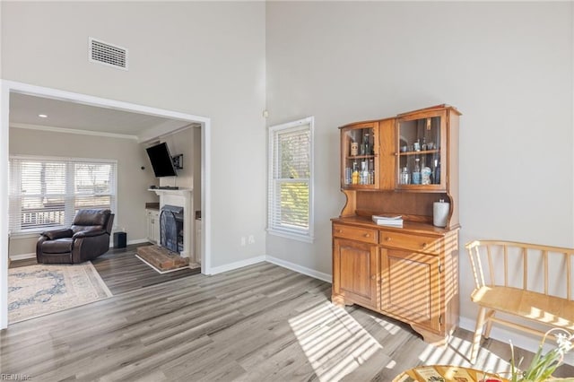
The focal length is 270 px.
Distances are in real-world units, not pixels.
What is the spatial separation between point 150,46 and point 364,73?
105 inches

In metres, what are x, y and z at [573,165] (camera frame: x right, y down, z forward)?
(2.16, -0.19, 2.04)

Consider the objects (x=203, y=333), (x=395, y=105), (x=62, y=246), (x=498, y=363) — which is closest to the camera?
(x=498, y=363)

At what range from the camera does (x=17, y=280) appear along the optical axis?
3.97 m

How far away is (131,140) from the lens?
6.75 meters

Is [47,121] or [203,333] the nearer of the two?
[203,333]

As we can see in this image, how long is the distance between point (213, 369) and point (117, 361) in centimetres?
77

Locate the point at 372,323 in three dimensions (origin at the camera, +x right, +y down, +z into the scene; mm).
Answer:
(840, 1297, 2654)

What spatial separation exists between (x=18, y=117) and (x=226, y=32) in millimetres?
4293

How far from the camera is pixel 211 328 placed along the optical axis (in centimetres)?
256

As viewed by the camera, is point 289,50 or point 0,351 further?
point 289,50

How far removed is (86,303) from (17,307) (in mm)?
704

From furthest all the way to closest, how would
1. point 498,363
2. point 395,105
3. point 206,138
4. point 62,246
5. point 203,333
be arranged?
1. point 62,246
2. point 206,138
3. point 395,105
4. point 203,333
5. point 498,363

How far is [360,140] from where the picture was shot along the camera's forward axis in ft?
9.71

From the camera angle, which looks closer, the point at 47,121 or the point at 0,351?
the point at 0,351

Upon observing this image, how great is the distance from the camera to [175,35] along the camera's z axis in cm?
359

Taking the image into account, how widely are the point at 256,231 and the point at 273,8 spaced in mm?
3714

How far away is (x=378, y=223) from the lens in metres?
2.66

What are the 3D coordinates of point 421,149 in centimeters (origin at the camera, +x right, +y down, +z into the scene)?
(125, -39, 251)

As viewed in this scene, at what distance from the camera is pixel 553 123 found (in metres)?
2.12

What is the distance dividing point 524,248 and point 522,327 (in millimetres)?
613

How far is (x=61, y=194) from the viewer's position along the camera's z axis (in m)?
5.94

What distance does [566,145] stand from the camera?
2070mm
